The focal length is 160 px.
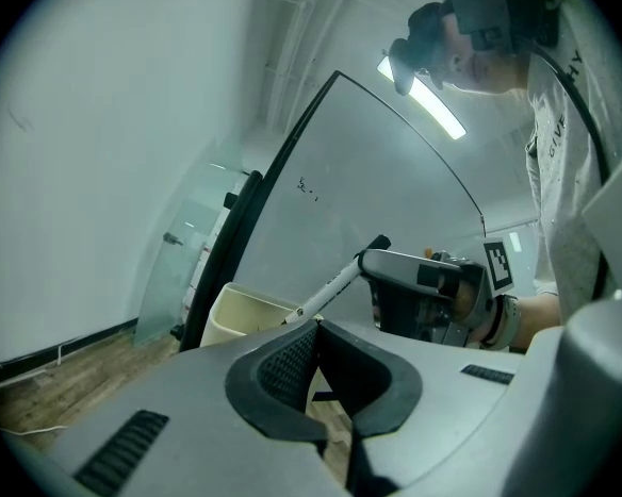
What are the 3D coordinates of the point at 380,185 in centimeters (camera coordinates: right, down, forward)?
(16.9, -15.3, 35.6)

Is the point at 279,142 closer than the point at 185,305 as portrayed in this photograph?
No

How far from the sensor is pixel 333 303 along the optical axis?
26.3 centimetres

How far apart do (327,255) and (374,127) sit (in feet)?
1.433

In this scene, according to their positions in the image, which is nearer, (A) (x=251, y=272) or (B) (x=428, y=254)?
(A) (x=251, y=272)

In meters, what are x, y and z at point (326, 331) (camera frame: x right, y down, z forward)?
(0.009, 0.052, 0.094)

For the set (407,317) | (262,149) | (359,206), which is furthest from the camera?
(262,149)

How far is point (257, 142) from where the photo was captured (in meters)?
2.406

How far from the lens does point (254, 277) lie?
0.739 ft

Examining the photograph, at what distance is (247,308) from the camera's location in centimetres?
16.8

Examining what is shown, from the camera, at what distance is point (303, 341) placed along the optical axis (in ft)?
0.281

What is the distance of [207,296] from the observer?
189mm

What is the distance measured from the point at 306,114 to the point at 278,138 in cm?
283.8

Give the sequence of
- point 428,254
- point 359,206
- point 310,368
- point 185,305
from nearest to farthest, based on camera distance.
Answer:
point 310,368 → point 359,206 → point 428,254 → point 185,305

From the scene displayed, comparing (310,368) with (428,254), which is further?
(428,254)

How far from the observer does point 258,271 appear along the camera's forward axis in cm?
22.8

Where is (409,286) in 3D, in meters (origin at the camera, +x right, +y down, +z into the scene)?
(0.093, 0.037, 0.136)

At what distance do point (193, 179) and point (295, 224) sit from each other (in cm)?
203.6

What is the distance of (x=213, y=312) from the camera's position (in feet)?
0.406

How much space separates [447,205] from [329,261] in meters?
0.589

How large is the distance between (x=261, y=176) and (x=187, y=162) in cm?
186.4

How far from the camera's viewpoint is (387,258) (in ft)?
0.493

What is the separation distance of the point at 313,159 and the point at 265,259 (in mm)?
215
